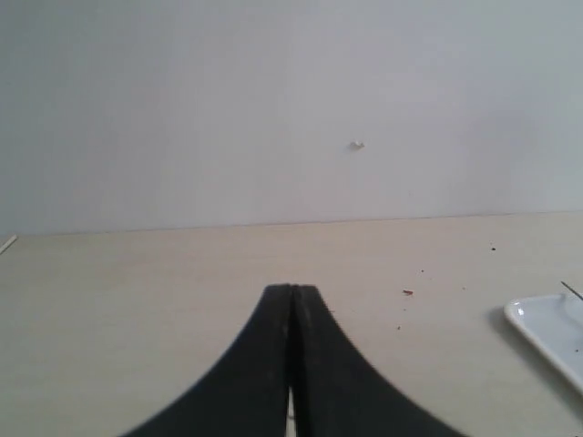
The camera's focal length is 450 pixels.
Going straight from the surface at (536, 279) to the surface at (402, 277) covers 15.7 centimeters.
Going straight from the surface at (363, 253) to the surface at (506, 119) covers 28.5 centimeters.
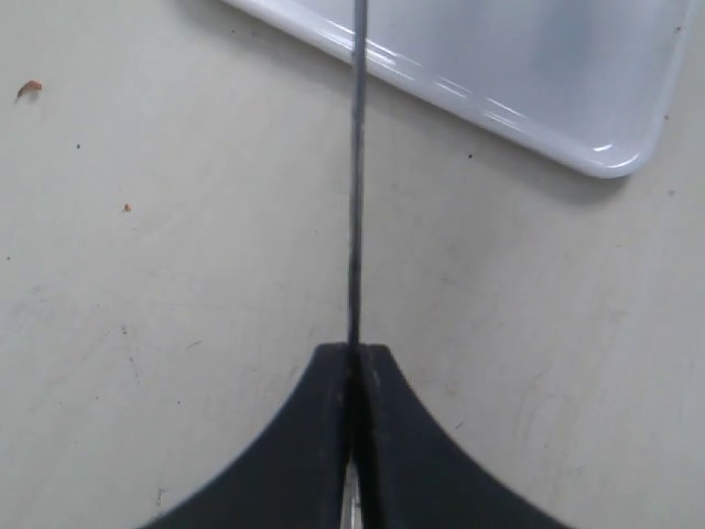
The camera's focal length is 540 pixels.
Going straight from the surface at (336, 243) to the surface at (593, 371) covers 14.4 centimeters.
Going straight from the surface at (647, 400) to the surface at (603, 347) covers 3.5 centimeters.
